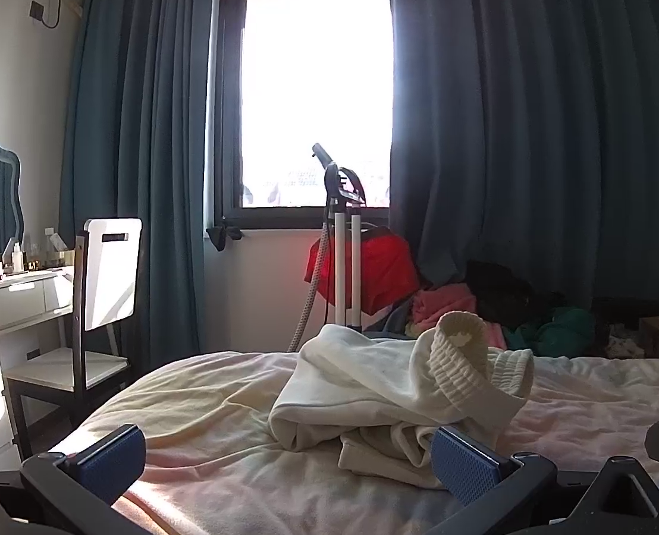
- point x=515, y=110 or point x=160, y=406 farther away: point x=515, y=110
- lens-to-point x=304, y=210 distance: 1.94 m
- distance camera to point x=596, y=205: 1.69 m
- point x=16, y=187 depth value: 1.48 m
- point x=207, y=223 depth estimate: 1.95 m
